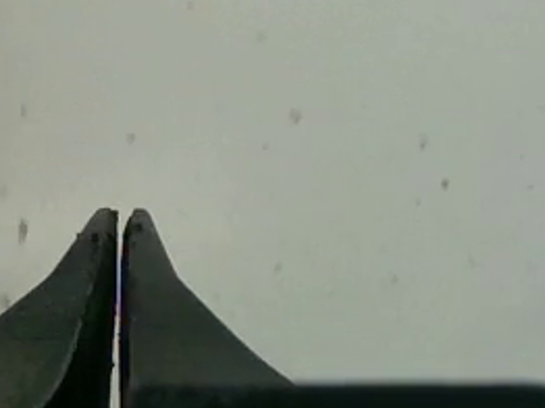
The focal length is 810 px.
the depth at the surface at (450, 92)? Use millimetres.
It's roughly 511 millimeters from the lens.
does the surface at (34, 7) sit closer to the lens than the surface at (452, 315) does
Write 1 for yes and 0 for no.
1
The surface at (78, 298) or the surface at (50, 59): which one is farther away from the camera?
Looks like the surface at (50, 59).
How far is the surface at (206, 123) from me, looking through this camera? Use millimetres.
415 millimeters.
